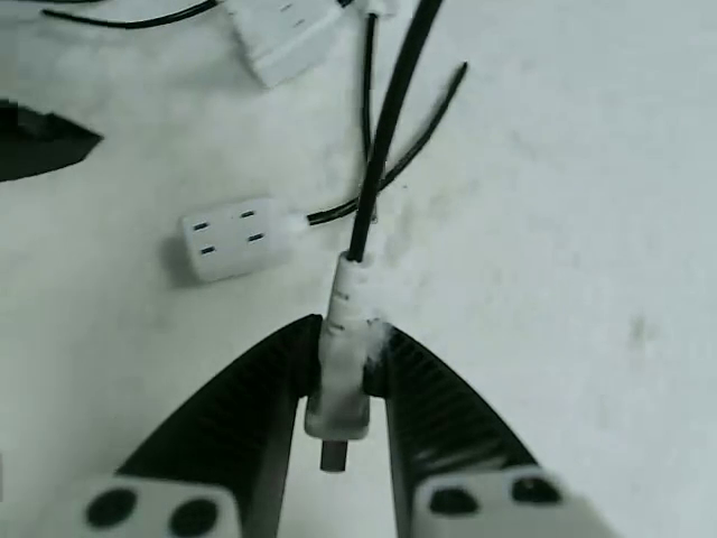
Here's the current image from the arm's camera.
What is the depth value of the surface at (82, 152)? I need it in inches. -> ~9.4 inches
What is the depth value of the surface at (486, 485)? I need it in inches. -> ~3.1 inches
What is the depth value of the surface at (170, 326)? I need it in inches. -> ~9.0 inches
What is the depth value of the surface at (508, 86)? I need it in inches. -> ~10.4 inches
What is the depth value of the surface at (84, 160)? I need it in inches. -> ~9.9 inches
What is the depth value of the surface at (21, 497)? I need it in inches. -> ~8.3 inches
